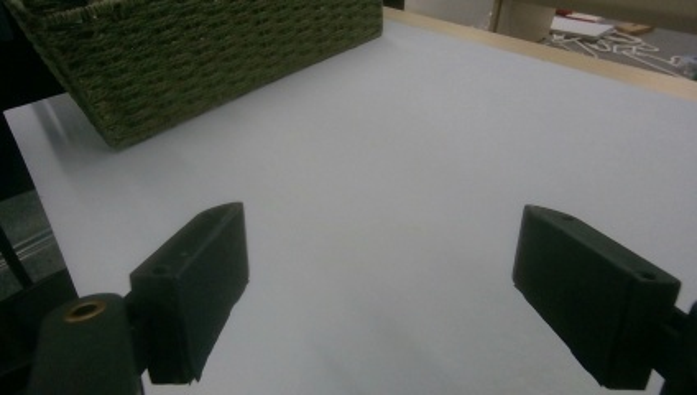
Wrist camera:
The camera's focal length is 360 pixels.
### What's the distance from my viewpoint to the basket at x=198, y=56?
14.0 inches

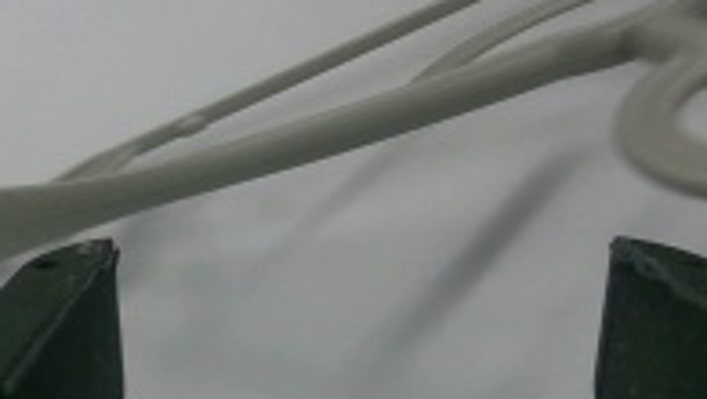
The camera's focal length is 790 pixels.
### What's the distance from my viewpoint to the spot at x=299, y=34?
13.5 inches

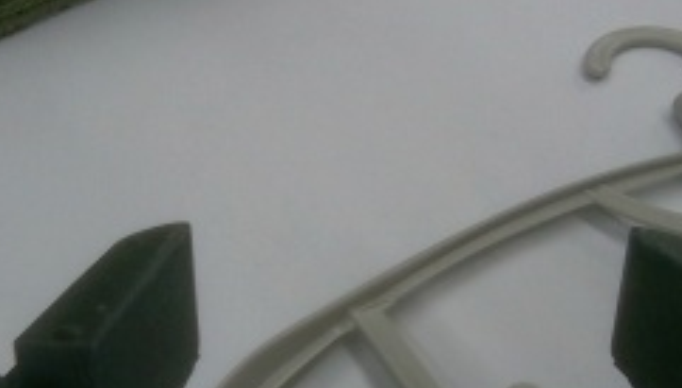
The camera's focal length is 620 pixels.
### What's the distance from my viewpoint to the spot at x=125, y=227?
10.0 inches

